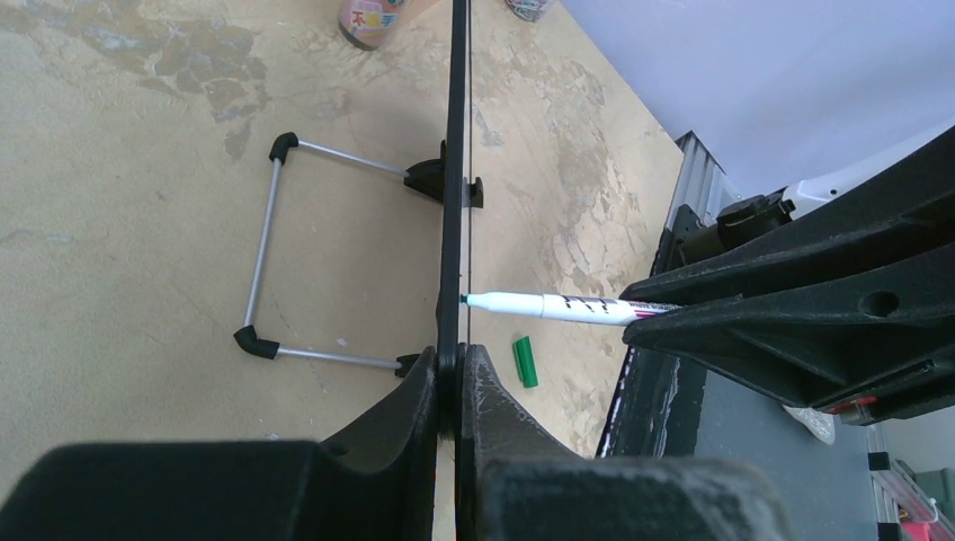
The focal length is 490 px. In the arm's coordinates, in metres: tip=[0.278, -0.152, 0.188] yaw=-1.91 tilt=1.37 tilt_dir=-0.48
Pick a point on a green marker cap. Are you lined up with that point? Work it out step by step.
Green marker cap: pixel (521, 346)
Going straight down, the gripper lands at: (295, 440)
Error right in the image: about 0.168 m
Error up in the image: about 0.091 m
Image right, in the arm's axes = (cos(yaw), sin(yaw)) = (cos(-1.91), sin(-1.91)) = (-0.333, -0.943)
Image up, in the arm's axes = (-sin(yaw), cos(yaw)) = (0.943, -0.333)
Move = error right * image right + error up * image up = 0.168 * (-0.333, -0.943) + 0.091 * (0.943, -0.333) = (0.030, -0.189) m
Goal = tip + move = (0.278, -0.152) + (0.030, -0.189) = (0.308, -0.341) m
Distance to move = sqrt(0.030^2 + (-0.189)^2) = 0.191 m
Lined up (within 0.02 m)? 0.191 >= 0.02, so no
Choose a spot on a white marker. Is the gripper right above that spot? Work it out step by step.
White marker: pixel (549, 307)
Going straight down, the gripper lands at: (295, 440)
Error right in the image: about 0.042 m
Error up in the image: about 0.029 m
Image right, in the arm's axes = (cos(yaw), sin(yaw)) = (cos(-1.91), sin(-1.91)) = (-0.333, -0.943)
Image up, in the arm's axes = (-sin(yaw), cos(yaw)) = (0.943, -0.333)
Move = error right * image right + error up * image up = 0.042 * (-0.333, -0.943) + 0.029 * (0.943, -0.333) = (0.013, -0.049) m
Goal = tip + move = (0.278, -0.152) + (0.013, -0.049) = (0.291, -0.201) m
Distance to move = sqrt(0.013^2 + (-0.049)^2) = 0.051 m
Lined up (within 0.02 m)? 0.051 >= 0.02, so no
